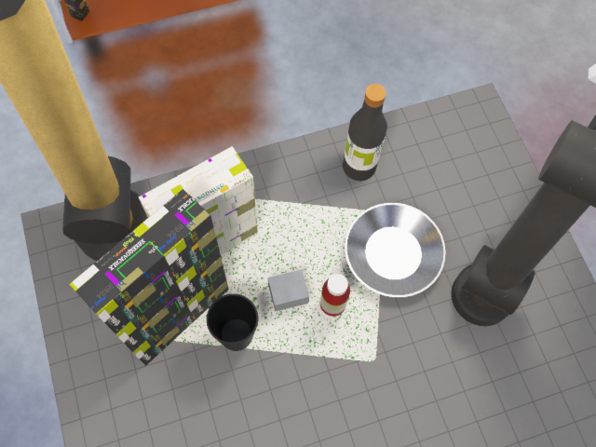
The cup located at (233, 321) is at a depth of 1093 millimeters.
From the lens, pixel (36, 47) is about 666 millimeters away.
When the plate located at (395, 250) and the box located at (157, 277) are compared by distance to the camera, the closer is the box.
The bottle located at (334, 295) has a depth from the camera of 1023 millimeters.
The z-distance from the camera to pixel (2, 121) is 2144 millimeters.
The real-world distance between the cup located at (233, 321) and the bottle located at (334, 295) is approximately 180 millimeters.
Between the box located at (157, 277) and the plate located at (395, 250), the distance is 451 millimeters.
